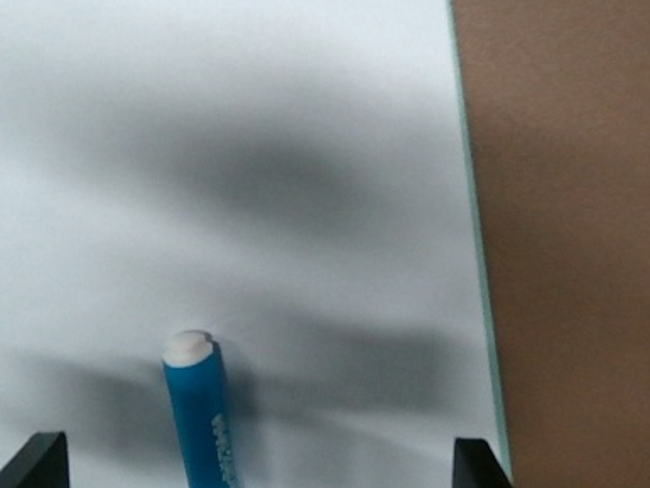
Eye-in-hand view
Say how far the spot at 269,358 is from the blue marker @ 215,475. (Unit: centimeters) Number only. 3.8
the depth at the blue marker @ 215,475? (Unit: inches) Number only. 7.9
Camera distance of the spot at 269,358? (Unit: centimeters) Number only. 20.6
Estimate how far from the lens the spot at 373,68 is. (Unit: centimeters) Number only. 18.4
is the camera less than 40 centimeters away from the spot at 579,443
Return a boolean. True
